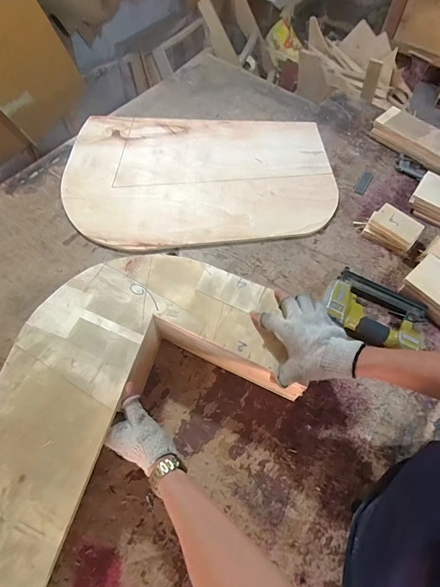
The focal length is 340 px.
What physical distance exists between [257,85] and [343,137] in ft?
1.061

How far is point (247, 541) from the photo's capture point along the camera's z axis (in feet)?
1.247

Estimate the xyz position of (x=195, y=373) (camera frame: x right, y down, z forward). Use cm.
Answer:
(-4.5, 15.0, 64.4)

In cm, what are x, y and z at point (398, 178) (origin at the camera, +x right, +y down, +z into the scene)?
(45.6, -29.4, 87.2)

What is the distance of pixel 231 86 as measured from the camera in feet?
3.447

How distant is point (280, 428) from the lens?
604 mm

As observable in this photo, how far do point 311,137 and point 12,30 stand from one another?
103.2 cm

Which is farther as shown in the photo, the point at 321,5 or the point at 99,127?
the point at 321,5

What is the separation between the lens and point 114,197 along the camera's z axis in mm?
828

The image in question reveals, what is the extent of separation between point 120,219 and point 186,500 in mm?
598

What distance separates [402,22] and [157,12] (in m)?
1.399

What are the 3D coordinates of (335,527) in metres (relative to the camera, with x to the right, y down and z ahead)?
(0.182, 0.369, 0.537)

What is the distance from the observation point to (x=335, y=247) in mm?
782

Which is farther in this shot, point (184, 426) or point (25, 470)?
point (184, 426)

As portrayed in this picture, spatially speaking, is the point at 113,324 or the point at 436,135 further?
the point at 436,135

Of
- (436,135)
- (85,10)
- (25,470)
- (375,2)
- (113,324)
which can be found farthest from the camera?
(375,2)

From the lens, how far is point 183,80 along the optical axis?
1084 mm

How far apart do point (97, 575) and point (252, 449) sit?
29.0cm

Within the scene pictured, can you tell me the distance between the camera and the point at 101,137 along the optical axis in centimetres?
92.3

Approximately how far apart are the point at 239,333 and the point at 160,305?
14.5 centimetres

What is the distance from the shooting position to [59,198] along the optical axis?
825 millimetres

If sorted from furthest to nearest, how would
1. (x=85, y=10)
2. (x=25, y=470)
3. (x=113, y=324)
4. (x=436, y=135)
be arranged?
(x=85, y=10)
(x=436, y=135)
(x=113, y=324)
(x=25, y=470)

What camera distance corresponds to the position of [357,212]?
825 mm
